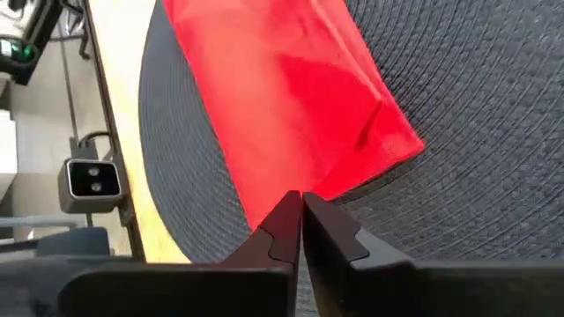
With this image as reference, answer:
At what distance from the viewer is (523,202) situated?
0.11 metres

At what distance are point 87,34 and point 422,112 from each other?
0.49 metres

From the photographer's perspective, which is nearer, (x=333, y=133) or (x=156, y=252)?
(x=333, y=133)

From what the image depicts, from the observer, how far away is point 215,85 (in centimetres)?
21.0

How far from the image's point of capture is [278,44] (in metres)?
0.18

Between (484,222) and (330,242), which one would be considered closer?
(330,242)

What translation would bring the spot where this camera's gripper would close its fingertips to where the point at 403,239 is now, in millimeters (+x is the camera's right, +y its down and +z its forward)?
(48, 20, 27)

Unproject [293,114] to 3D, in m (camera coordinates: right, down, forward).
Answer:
(0.008, -0.027, 0.171)

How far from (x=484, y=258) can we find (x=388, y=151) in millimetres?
59

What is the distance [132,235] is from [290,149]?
0.20 metres

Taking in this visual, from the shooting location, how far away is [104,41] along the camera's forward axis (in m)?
0.38

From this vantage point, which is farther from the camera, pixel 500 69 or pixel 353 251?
pixel 500 69

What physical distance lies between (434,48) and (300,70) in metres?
0.07

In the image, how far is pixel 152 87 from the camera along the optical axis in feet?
0.97

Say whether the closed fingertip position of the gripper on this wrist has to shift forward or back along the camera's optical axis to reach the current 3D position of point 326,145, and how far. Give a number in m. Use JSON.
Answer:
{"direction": "forward", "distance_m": 0.047}

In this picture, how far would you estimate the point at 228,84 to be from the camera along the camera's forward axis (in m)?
0.20

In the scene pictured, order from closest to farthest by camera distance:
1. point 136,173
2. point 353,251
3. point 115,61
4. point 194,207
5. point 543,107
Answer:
point 353,251 < point 543,107 < point 194,207 < point 136,173 < point 115,61

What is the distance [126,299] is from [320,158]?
0.13m

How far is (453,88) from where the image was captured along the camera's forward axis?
0.13m

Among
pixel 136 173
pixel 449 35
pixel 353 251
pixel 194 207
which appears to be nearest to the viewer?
pixel 353 251

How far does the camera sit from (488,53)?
0.13 meters

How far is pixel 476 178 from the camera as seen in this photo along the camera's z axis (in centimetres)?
12.3

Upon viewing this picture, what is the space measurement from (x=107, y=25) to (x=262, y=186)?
36.6cm

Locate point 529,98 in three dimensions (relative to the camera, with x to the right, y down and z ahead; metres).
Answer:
(0.101, -0.025, 0.116)

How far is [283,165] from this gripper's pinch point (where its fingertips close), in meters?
0.06

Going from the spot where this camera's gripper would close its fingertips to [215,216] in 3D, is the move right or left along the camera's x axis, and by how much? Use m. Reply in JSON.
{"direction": "left", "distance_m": 0.059}

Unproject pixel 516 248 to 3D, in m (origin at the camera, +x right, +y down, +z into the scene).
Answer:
(0.093, 0.035, 0.112)
